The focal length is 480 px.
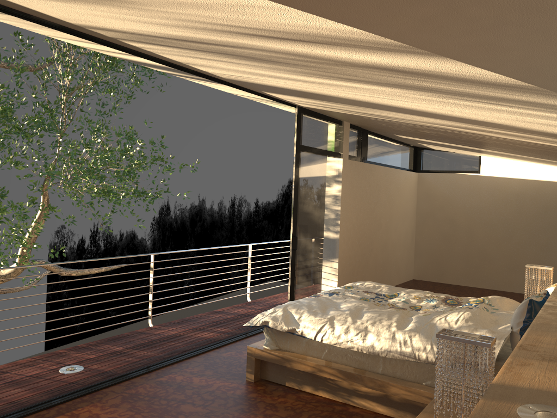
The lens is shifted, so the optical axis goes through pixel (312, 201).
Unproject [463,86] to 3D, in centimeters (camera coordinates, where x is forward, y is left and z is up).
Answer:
(276, -87, 66)

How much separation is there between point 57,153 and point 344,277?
5411 millimetres

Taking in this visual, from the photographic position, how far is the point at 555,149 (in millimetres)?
5182

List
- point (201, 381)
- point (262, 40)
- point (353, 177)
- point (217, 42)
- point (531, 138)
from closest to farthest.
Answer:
point (262, 40), point (217, 42), point (201, 381), point (531, 138), point (353, 177)

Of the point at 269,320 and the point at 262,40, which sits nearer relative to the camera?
the point at 262,40

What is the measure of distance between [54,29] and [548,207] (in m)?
7.30

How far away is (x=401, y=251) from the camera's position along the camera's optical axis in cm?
835

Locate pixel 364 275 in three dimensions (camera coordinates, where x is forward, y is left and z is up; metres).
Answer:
(7.11, -0.77, -1.09)

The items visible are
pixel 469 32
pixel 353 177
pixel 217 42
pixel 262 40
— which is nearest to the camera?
pixel 469 32

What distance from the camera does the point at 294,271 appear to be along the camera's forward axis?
5.55 meters

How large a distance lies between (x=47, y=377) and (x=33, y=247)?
347cm

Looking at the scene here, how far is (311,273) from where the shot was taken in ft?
19.3

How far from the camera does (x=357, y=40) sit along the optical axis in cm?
217

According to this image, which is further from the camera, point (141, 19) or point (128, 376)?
point (128, 376)

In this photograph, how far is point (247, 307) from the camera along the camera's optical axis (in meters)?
6.14

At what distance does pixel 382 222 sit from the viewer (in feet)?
24.9

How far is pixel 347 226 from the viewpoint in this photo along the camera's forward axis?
658 cm

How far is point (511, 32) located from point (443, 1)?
1.21 ft

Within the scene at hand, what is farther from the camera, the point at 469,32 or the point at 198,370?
the point at 198,370

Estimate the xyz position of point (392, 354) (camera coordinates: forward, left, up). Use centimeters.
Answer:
(318, -53, -101)

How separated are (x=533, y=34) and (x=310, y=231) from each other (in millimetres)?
4175

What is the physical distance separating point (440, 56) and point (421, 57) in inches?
4.1

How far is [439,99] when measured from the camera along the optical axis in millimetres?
3330
